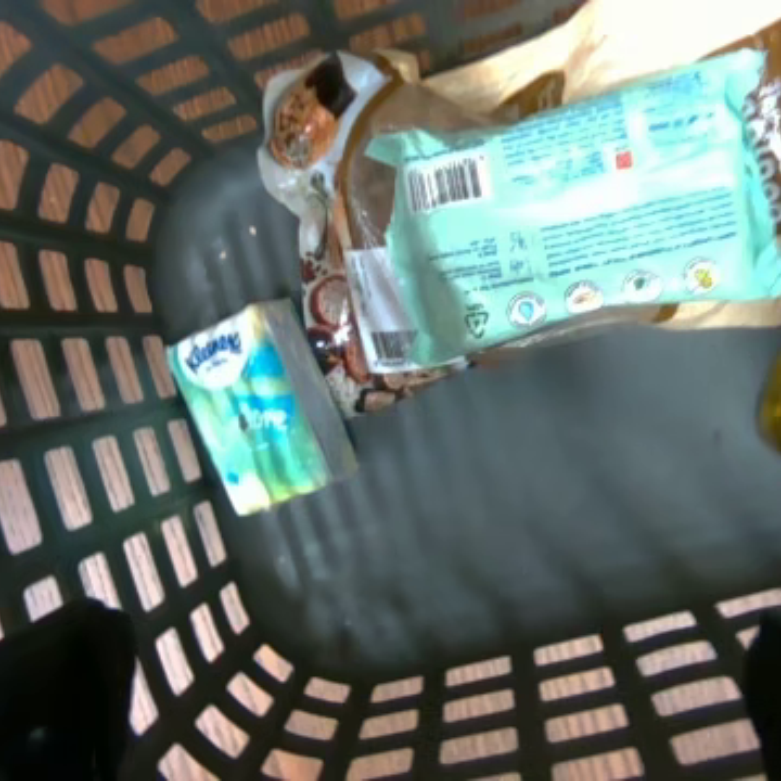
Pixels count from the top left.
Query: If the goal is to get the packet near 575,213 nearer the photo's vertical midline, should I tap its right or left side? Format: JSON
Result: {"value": "right"}
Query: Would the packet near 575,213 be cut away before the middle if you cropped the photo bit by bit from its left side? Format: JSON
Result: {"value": "no"}
